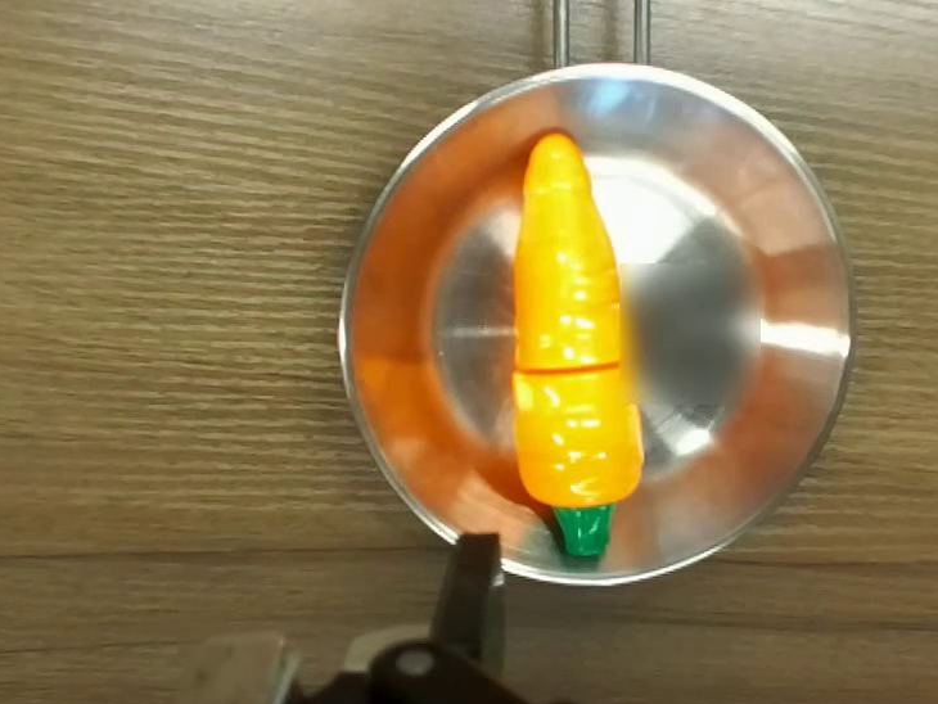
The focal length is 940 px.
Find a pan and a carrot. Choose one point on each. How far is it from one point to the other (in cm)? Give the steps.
Pan: pixel (700, 323), depth ≈ 27.9 cm
Carrot: pixel (569, 323), depth ≈ 24.2 cm
Difference across the image ≈ 3.8 cm
Depth difference = 27.9 - 24.2 = 3.7 cm
Total distance = √(difference across the image² + depth difference²) = √(3.8² + 3.7²) = 5.3 cm
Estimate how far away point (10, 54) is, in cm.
23.8
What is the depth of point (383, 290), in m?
0.249
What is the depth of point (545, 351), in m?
0.244
